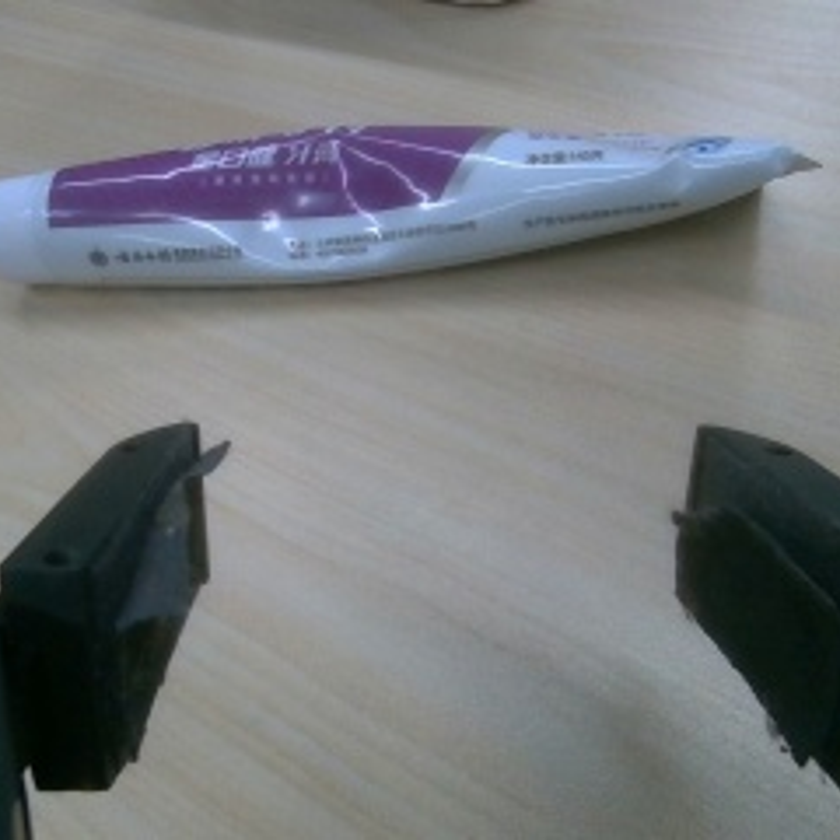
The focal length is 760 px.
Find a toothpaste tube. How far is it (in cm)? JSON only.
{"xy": [320, 204], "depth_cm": 18.3}
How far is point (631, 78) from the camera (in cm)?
22.7
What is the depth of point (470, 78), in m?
0.240
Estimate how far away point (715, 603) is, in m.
0.090
